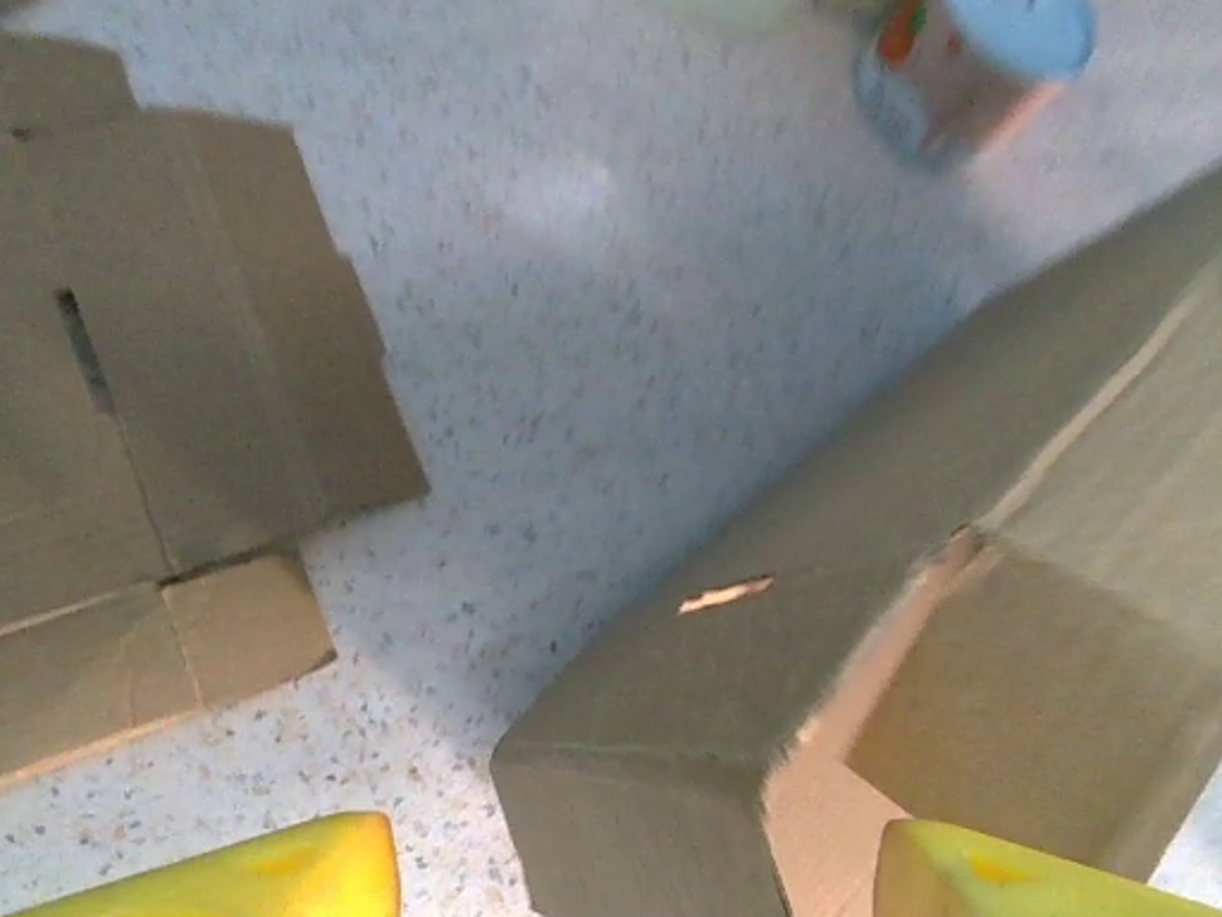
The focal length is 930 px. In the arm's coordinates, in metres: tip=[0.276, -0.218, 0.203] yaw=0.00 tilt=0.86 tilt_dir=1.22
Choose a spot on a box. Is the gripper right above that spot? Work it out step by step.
Box: at (986, 622)
Spot straight below the gripper: (394, 843)
Offset right in the image ≈ 0.055 m
Offset up in the image ≈ 0.031 m
Image right, in the arm's axes = (cos(yaw), sin(yaw)) = (cos(0.00), sin(0.00)) = (1.000, 0.000)
Image up, in the arm's axes = (-sin(yaw), cos(yaw)) = (0.000, 1.000)
Move = offset right × image right + offset up × image up = 0.055 × (1.000, 0.000) + 0.031 × (0.000, 1.000) = (0.055, 0.031) m
Target = tip + move = (0.276, -0.218) + (0.055, 0.031) = (0.331, -0.187) m
Length of the move = √(0.055² + 0.031²) = 0.063 m
Lined up (within 0.02 m)? 0.063 ≥ 0.02, so no
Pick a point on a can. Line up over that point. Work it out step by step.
Can: at (986, 37)
Spot straight below the gripper: (394, 843)
Offset right in the image ≈ 0.191 m
Offset up in the image ≈ 0.293 m
Image right, in the arm's axes = (cos(yaw), sin(yaw)) = (cos(0.00), sin(0.00)) = (1.000, 0.000)
Image up, in the arm's axes = (-sin(yaw), cos(yaw)) = (0.000, 1.000)
Move = offset right × image right + offset up × image up = 0.191 × (1.000, 0.000) + 0.293 × (0.000, 1.000) = (0.191, 0.293) m
Target = tip + move = (0.276, -0.218) + (0.191, 0.293) = (0.467, 0.075) m
Length of the move = √(0.191² + 0.293²) = 0.350 m
Lined up before moving (within 0.02 m)? 0.350 ≥ 0.02, so no
